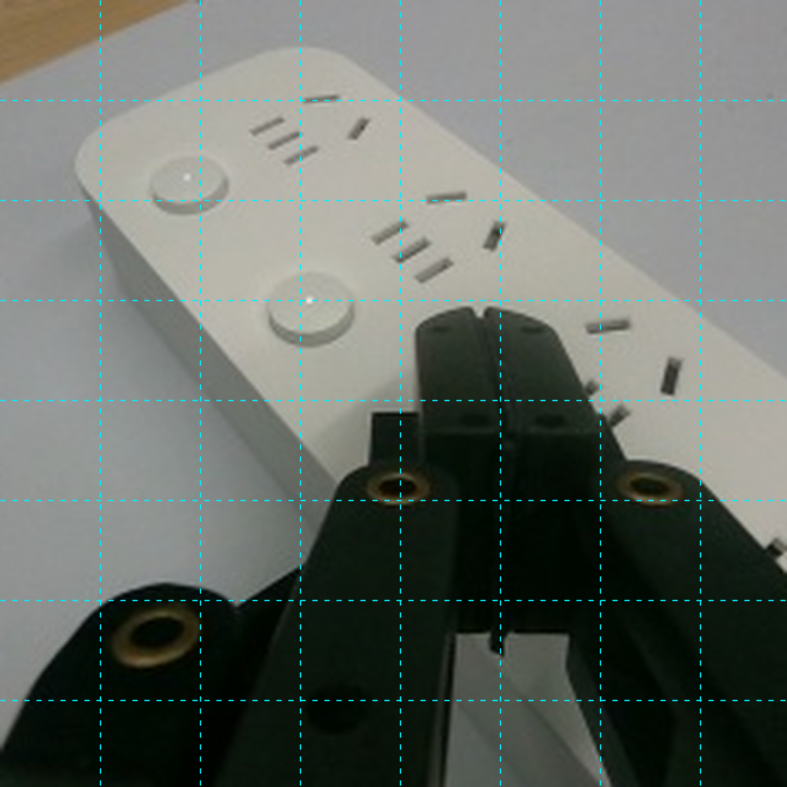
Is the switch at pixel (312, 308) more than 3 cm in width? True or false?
False
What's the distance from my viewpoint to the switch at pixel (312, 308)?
About 12.5 cm
